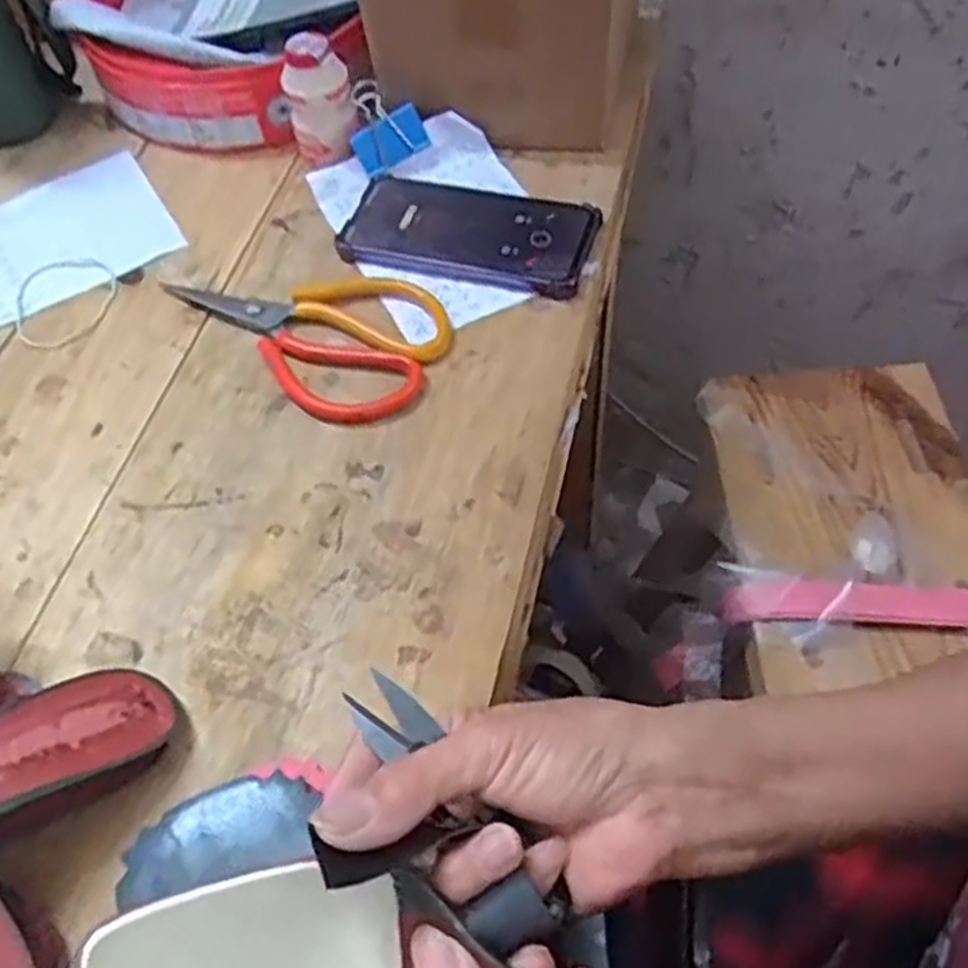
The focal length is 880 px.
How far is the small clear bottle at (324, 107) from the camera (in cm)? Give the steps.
Opposite edges: (300, 32), (334, 162)
Actual size parallel to the image plane ≈ 9.6 cm
Size in pixels = √((334 - 300)² + (162 - 32)²) = 134 px
Depth = focal length × actual size / size in pixels = 880 × 9.6 / 134 = 63.0 cm
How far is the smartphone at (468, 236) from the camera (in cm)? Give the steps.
Opposite edges: (353, 213), (589, 255)
Actual size parallel to the image plane ≈ 15.9 cm
Size in pixels = √((589 - 353)² + (255 - 213)²) = 240 px
Depth = focal length × actual size / size in pixels = 880 × 15.9 / 240 = 58.3 cm
